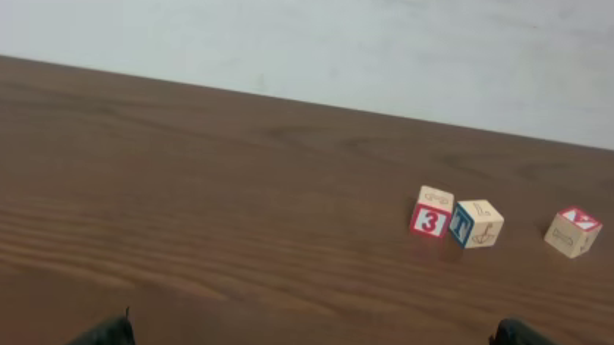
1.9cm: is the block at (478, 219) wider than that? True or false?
True.

